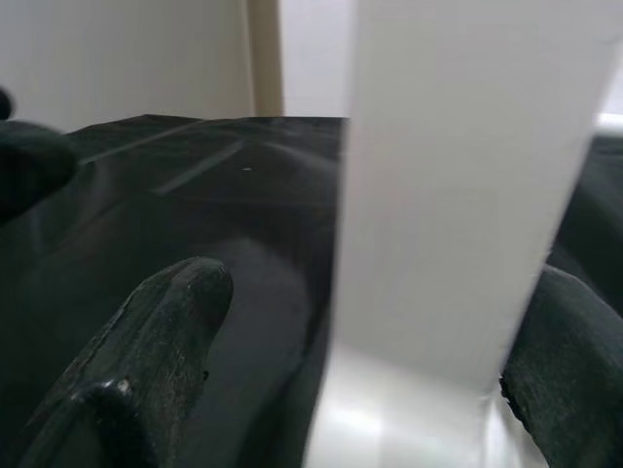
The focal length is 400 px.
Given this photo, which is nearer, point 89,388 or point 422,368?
point 89,388

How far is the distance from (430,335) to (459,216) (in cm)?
2.5

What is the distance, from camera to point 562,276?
0.068m

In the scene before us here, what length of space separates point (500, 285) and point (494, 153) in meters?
0.023

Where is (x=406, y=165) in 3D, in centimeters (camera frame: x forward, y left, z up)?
(6.5, -1.5, 1.1)

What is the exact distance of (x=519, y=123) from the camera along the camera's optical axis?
0.060 meters

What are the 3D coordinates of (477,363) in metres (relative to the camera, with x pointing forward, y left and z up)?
(0.077, -0.032, -0.026)

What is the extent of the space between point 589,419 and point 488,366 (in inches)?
0.70

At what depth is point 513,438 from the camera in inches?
3.26

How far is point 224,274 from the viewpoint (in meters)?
0.095

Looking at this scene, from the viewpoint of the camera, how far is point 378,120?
0.064 m

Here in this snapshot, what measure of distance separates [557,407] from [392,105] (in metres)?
0.059

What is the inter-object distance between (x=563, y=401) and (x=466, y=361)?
0.054ft

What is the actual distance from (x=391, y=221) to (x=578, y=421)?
0.044m

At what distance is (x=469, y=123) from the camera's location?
0.061 meters

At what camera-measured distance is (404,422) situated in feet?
0.277

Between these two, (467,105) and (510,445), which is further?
(510,445)

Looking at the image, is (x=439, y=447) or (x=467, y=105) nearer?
(x=467, y=105)

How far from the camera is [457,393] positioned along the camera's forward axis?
0.080 meters

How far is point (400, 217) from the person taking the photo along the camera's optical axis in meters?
0.069

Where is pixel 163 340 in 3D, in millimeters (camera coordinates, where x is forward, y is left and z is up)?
(65, 25, -19)
